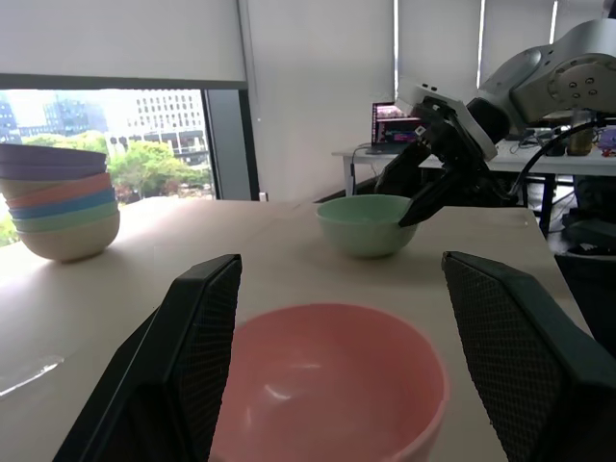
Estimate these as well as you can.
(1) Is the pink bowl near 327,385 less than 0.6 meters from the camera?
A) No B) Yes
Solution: B)
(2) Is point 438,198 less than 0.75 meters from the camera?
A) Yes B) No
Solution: A)
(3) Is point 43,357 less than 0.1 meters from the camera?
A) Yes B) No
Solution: B)
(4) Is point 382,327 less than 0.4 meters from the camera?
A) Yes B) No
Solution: A)
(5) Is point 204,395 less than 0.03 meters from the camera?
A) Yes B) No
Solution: B)
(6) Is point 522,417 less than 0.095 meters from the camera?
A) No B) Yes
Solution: B)
